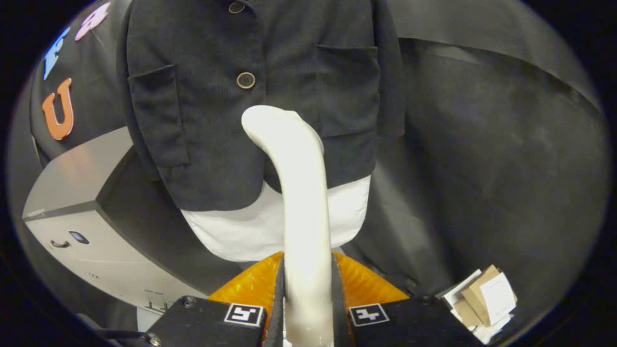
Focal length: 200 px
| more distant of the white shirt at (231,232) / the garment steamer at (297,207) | The white shirt |
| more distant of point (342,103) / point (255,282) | Point (342,103) |
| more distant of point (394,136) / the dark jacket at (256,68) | Point (394,136) |
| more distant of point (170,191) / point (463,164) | Point (463,164) |
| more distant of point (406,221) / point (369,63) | Point (406,221) |
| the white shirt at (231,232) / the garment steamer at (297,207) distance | 24.7 cm |
